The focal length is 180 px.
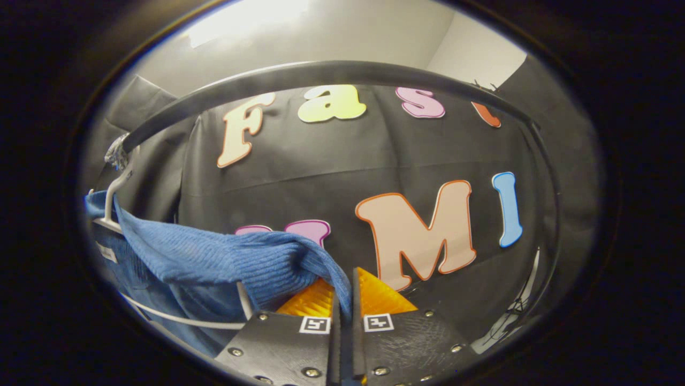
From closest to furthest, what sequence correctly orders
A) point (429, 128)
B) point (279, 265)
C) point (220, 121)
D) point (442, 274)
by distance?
1. point (279, 265)
2. point (442, 274)
3. point (429, 128)
4. point (220, 121)

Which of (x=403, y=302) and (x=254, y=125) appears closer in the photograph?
(x=403, y=302)

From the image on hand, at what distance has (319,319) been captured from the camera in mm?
67

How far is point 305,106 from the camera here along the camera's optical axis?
516 millimetres

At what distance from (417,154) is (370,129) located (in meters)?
0.162

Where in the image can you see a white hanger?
(108,205)

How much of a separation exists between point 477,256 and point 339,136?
57.4 centimetres

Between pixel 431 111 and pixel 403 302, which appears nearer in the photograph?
pixel 403 302

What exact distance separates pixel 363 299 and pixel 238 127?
690mm

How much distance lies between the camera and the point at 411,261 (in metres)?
0.363

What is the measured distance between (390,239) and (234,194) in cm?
46.7

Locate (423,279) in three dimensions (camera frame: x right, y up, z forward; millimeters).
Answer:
(200, -237, 356)

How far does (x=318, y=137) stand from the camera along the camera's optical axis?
0.469 metres

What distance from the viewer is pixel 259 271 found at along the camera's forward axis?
10.1cm

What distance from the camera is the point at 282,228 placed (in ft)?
1.360

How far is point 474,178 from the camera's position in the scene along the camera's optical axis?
0.405 m

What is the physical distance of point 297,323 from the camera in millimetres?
60

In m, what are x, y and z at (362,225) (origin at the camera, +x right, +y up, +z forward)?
(0.043, -0.077, 0.392)
